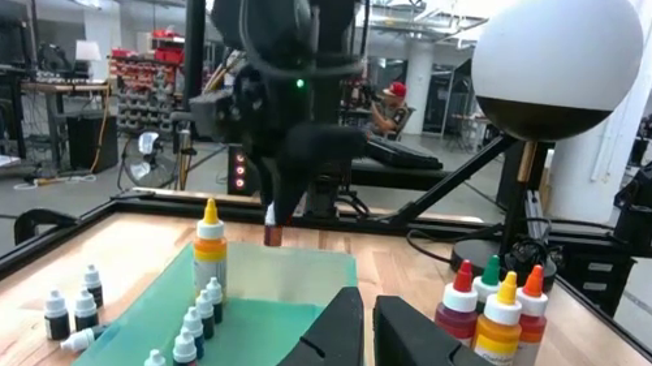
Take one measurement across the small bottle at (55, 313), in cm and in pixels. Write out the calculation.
True size ≈ 5.3 cm
Endpoints: (53, 291), (59, 339)
Apparent size = √((59 - 53)² + (339 - 291)²) = 48 px
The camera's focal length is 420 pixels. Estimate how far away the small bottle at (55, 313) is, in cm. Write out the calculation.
Depth = focal length · true size / apparent size = 420 · 5.3 / 48 = 46.4 cm
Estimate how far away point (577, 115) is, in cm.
63.7
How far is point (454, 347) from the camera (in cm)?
7.3
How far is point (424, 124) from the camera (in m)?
4.499
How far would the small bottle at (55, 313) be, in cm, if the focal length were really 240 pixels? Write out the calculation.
Depth = focal length · true size / apparent size = 240 · 5.3 / 48 = 26.5 cm
